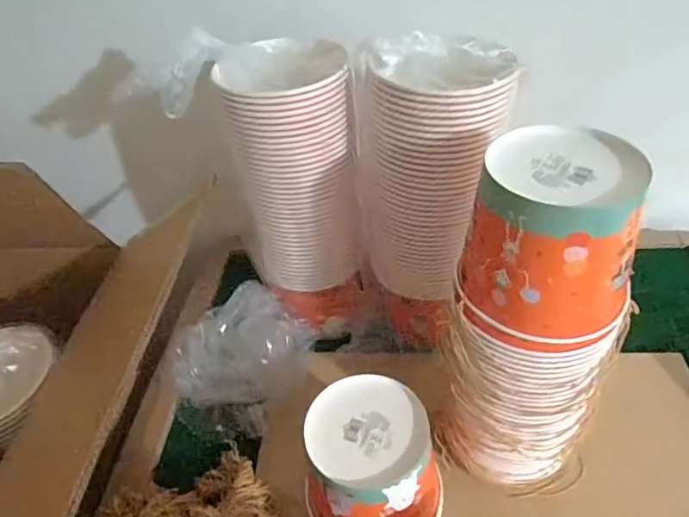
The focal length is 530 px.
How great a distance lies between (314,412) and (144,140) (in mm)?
644

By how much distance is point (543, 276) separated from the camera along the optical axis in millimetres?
441

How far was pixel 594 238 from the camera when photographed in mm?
415

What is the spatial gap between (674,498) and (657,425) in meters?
0.090

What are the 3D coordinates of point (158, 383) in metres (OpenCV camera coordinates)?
(-0.281, 0.189, 0.799)

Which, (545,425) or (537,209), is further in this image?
(545,425)

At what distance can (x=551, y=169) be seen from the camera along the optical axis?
0.457 metres

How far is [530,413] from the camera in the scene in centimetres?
55.5

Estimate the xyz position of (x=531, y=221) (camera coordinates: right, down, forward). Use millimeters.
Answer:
(147, -29, 415)

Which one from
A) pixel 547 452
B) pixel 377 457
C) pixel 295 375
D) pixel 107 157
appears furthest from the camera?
pixel 107 157

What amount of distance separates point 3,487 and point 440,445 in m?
0.522

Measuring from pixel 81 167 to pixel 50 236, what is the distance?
314 mm

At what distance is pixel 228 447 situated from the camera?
2.390 feet

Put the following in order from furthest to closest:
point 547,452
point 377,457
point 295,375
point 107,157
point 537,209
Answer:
point 107,157
point 295,375
point 547,452
point 377,457
point 537,209

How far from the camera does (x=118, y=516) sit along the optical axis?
628mm

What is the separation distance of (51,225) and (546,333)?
25.97 inches

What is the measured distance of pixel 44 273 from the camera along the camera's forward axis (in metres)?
0.742

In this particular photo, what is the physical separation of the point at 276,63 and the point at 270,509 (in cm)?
53.1

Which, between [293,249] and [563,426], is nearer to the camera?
[563,426]

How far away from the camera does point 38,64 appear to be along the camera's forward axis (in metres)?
0.921

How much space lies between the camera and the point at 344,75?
60.2 centimetres

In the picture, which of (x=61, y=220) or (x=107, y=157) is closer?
(x=61, y=220)

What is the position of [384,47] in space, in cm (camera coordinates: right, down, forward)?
(4.3, -22.4, 56.3)
